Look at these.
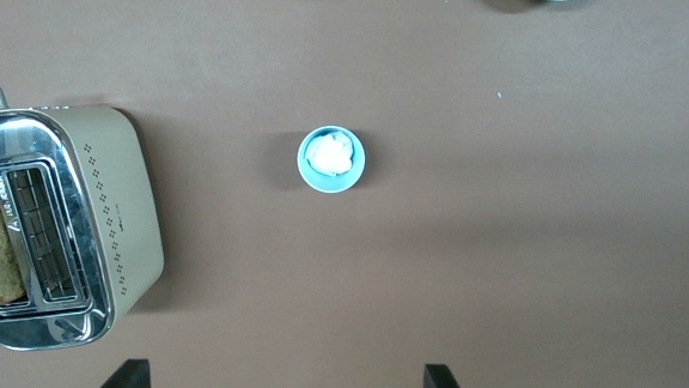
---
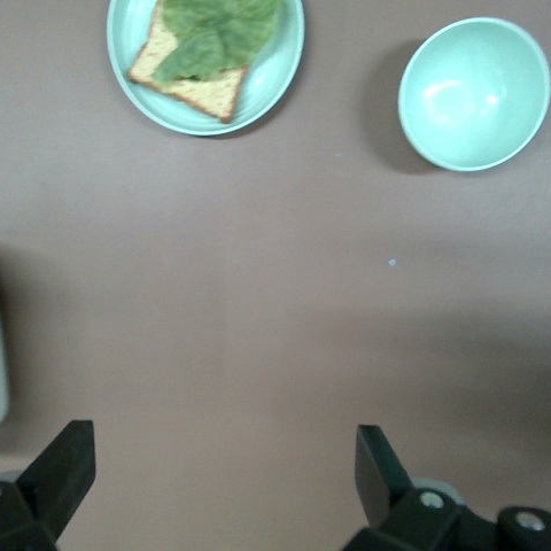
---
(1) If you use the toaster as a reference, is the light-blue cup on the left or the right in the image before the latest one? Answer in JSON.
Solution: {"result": "right"}
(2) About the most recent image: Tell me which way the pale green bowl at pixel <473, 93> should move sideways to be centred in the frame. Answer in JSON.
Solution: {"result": "left"}
